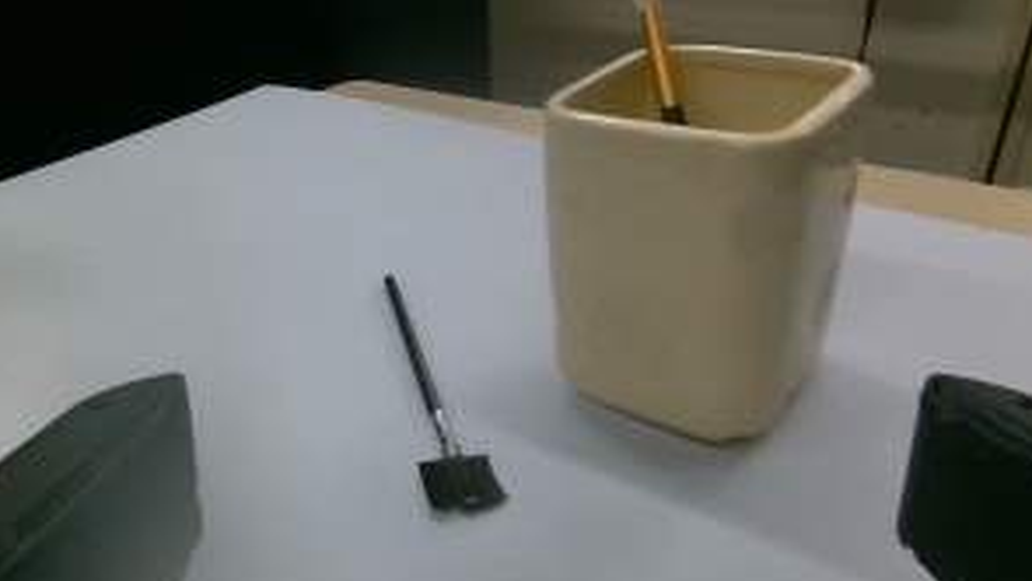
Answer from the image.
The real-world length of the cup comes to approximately 13 cm.
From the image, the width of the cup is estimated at 9 cm.
